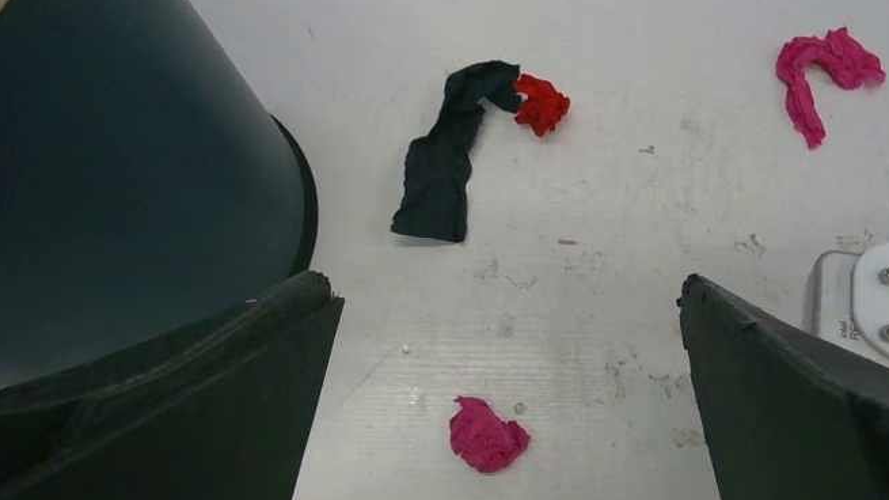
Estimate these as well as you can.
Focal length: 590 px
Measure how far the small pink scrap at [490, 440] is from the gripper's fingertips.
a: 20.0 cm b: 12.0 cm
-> a: 20.0 cm
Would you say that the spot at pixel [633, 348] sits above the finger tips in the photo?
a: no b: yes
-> a: no
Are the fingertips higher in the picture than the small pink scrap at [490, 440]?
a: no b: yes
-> b: yes
